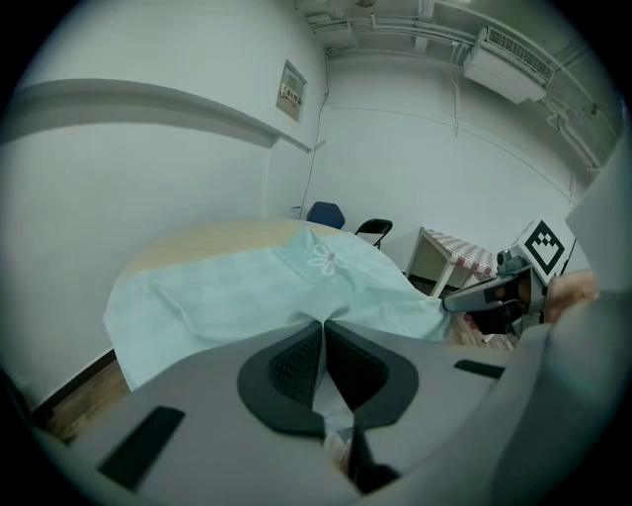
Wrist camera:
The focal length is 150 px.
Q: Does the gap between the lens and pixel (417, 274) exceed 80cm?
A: Yes
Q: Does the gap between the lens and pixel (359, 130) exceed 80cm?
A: Yes
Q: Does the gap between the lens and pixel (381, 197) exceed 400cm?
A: No
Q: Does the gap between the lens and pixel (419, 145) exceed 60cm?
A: Yes
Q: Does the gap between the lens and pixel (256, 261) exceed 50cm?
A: No
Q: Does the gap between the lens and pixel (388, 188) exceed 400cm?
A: No
